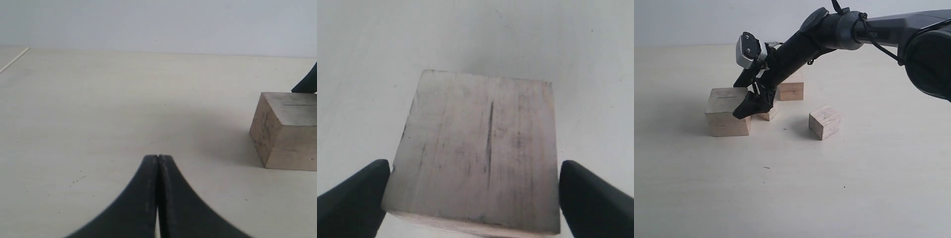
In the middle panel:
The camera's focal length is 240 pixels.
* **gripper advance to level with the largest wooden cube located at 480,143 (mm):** 6
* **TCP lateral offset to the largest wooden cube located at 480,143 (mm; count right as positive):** +4
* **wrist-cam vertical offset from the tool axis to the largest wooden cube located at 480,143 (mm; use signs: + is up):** +14
